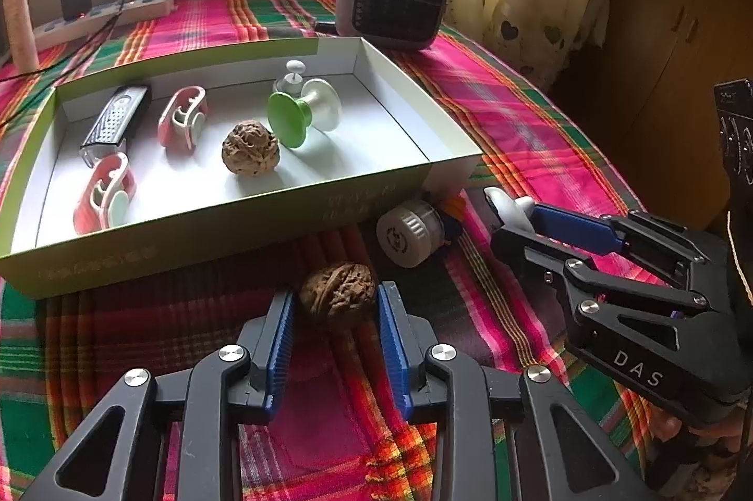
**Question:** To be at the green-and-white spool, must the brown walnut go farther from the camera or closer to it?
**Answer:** farther

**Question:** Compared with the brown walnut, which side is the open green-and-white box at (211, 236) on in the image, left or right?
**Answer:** left

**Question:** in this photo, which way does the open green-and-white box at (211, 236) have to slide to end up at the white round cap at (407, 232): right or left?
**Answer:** right

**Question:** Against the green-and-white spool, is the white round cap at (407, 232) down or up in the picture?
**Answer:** down

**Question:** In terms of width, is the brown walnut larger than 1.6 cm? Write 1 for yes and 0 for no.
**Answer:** 1

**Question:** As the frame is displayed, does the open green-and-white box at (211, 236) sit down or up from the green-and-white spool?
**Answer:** down

